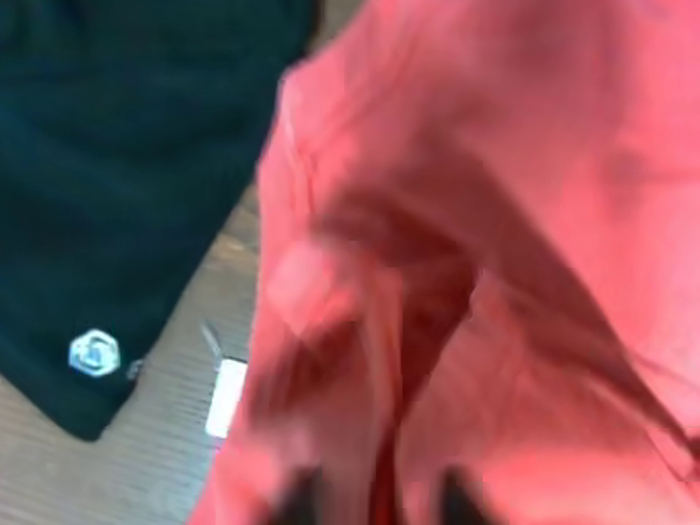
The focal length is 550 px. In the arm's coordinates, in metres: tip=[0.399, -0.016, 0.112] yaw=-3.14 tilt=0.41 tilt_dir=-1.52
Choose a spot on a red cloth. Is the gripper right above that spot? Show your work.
Red cloth: at (593, 251)
Spot straight below the gripper: (383, 378)
Error right in the image ≈ 0.078 m
Error up in the image ≈ 0.049 m
Image right, in the arm's axes = (cos(yaw), sin(yaw)) = (cos(-3.14), sin(-3.14)) = (-1.000, -0.002)
Image up, in the arm's axes = (-sin(yaw), cos(yaw)) = (0.002, -1.000)
Move = error right * image right + error up * image up = 0.078 * (-1.000, -0.002) + 0.049 * (0.002, -1.000) = (-0.078, -0.049) m
New position = tip + move = (0.399, -0.016) + (-0.078, -0.049) = (0.321, -0.065) m
Length of the move = sqrt((-0.078)^2 + (-0.049)^2) = 0.092 m
Lined up (within 0.02 m)? 0.092 >= 0.02, so no
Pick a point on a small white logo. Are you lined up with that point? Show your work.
Small white logo: at (94, 353)
Spot straight below the gripper: (383, 378)
Error right in the image ≈ -0.113 m
Error up in the image ≈ 0.007 m
Image right, in the arm's axes = (cos(yaw), sin(yaw)) = (cos(-3.14), sin(-3.14)) = (-1.000, -0.002)
Image up, in the arm's axes = (-sin(yaw), cos(yaw)) = (0.002, -1.000)
Move = error right * image right + error up * image up = -0.113 * (-1.000, -0.002) + 0.007 * (0.002, -1.000) = (0.113, -0.007) m
New position = tip + move = (0.399, -0.016) + (0.113, -0.007) = (0.512, -0.023) m
Length of the move = sqrt(0.113^2 + (-0.007)^2) = 0.113 m
Lined up (within 0.02 m)? 0.113 >= 0.02, so no
